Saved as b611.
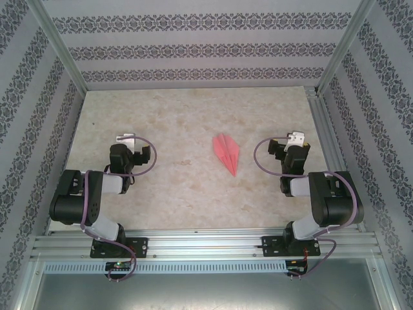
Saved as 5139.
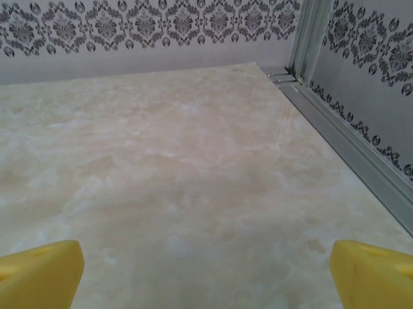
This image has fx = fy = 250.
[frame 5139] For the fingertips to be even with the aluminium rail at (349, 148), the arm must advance 19.4 cm.
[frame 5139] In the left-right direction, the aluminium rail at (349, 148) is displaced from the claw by 16.2 cm to the right.
